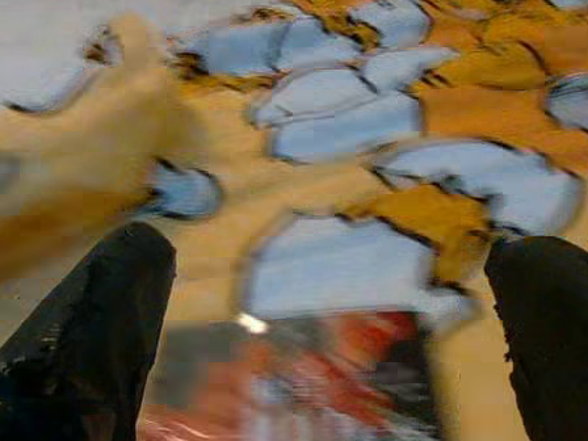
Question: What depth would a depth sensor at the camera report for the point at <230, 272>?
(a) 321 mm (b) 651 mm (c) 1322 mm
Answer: a

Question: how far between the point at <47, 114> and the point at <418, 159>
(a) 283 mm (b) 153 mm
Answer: a

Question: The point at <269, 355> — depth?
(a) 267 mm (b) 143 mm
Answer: a

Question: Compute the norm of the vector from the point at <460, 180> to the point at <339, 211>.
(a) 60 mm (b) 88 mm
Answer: b

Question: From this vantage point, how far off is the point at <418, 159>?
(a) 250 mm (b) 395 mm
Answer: b

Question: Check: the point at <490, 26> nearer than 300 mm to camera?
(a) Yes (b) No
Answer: b

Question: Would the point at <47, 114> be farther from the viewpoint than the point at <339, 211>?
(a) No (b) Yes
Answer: b

